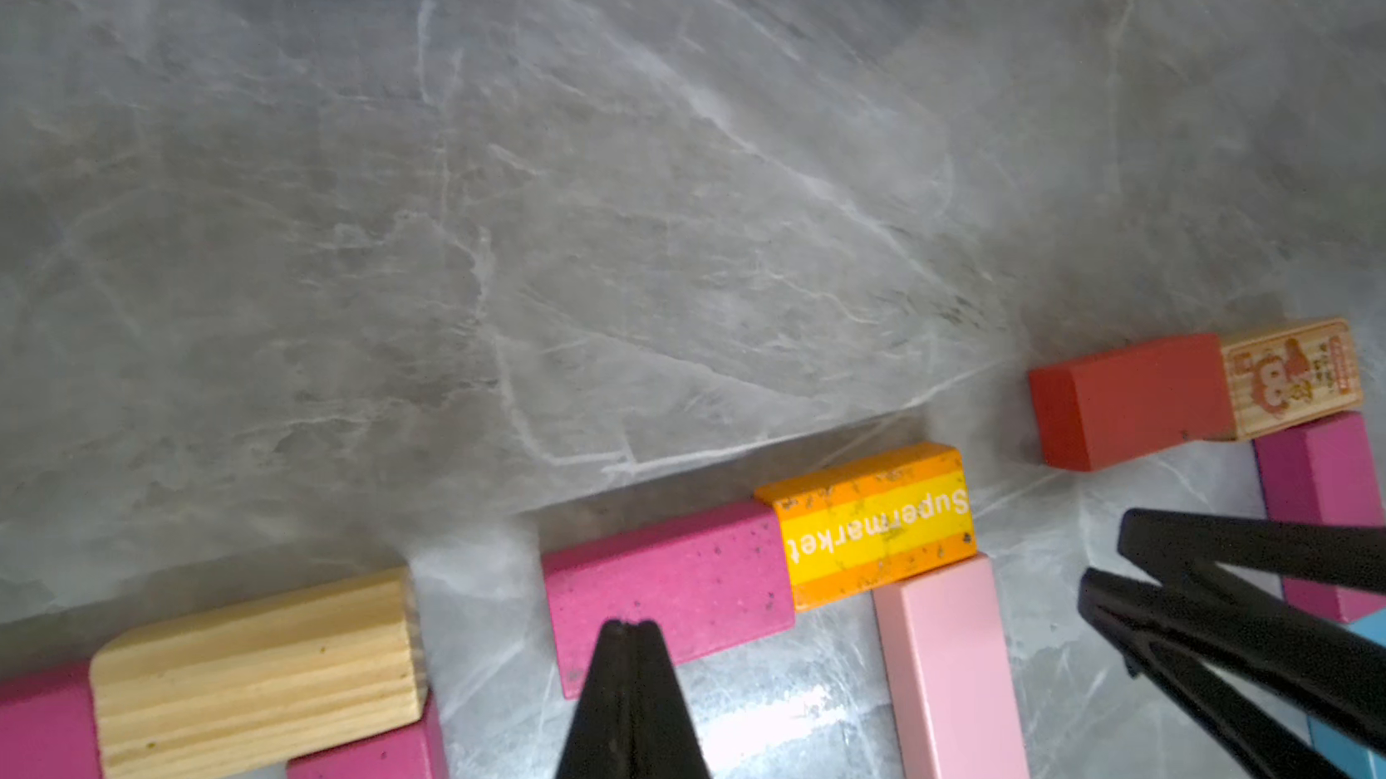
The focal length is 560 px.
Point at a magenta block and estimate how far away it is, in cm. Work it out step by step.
Location: (699, 575)
Edge pixels: (553, 627), (786, 564)
Apparent size = √((786 - 553)² + (627 - 564)²) = 241 px
Actual size ≈ 5.9 cm
Distance = focal length × actual size / apparent size = 560 × 5.9 / 241 = 13.7 cm
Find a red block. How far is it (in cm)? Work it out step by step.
Location: (1125, 402)
Edge pixels: (1039, 425), (1226, 381)
Apparent size = √((1226 - 1039)² + (425 - 381)²) = 192 px
Actual size ≈ 6.3 cm
Distance = focal length × actual size / apparent size = 560 × 6.3 / 192 = 18.4 cm
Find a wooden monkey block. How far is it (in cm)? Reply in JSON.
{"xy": [233, 689], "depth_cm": 11.6}
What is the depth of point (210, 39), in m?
0.136
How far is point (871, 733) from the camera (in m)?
0.161
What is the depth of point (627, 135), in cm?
15.6
